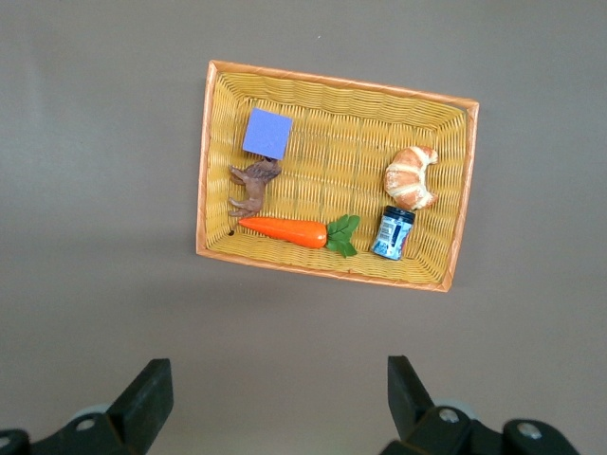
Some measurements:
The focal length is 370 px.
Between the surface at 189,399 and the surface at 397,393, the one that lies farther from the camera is the surface at 189,399.
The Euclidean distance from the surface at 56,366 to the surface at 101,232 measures 25.1 cm.
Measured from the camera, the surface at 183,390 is 63.3 cm away.
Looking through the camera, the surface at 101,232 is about 60.7 cm away.
